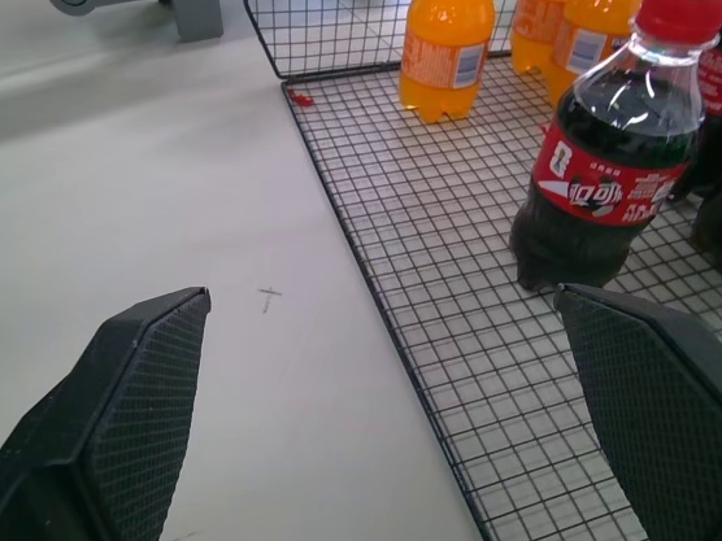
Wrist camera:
the spot at <314, 166> camera depth = 0.358 metres
camera-to-spot at <22, 334> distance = 0.253 metres
distance camera to the spot at <443, 101> = 0.388 metres
the spot at <1, 280> distance to camera = 0.275 metres
line length the spot at <22, 334> to the spot at <443, 101> = 0.313 metres
